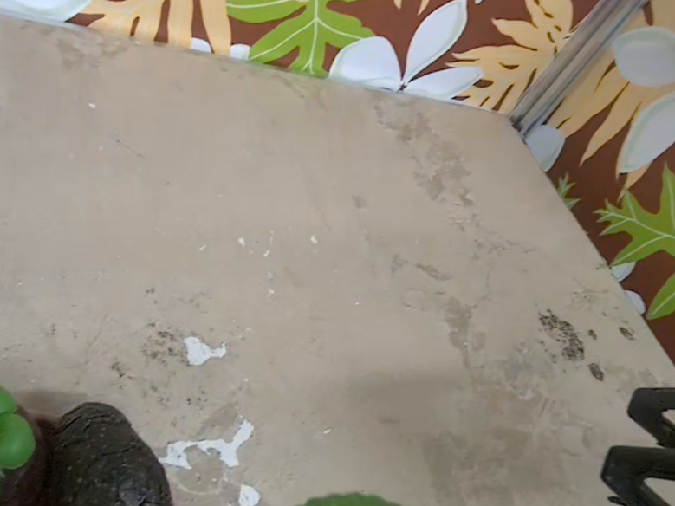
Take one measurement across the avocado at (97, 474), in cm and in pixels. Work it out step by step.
Actual size ≈ 5.0 cm
Endpoints: (45, 499), (151, 449)
Apparent size = sqrt((151 - 45)^2 + (499 - 449)^2) = 117 px
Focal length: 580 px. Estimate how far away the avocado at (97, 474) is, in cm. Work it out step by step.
Distance from the camera = focal length * actual size / apparent size = 580 * 5.0 / 117 = 24.8 cm
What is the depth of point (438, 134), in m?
0.696
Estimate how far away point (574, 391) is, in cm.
53.7
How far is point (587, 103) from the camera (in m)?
0.791
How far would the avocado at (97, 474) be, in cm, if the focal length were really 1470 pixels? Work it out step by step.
Distance from the camera = focal length * actual size / apparent size = 1470 * 5.0 / 117 = 62.8 cm
